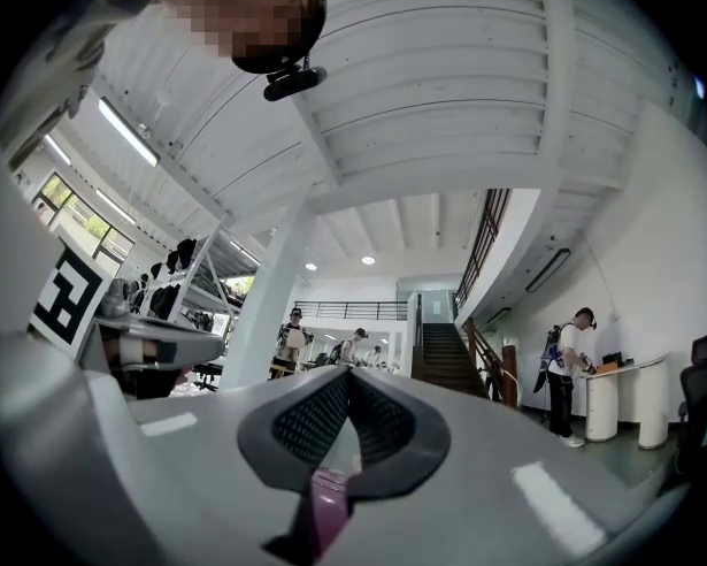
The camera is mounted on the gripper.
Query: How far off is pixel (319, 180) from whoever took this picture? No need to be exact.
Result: 67in
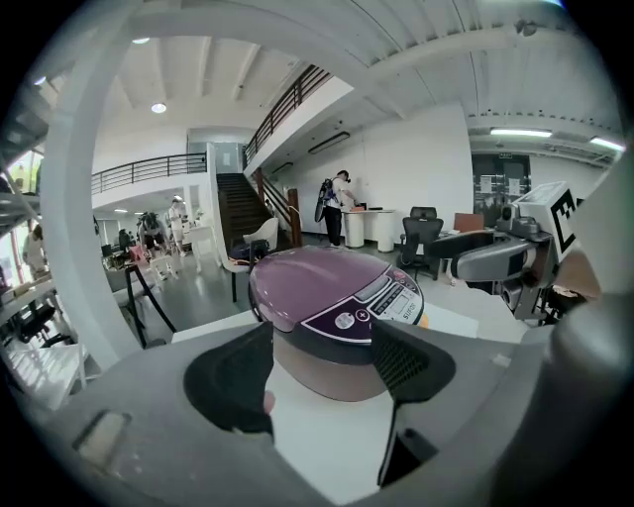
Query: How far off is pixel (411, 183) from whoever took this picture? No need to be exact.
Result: 88in
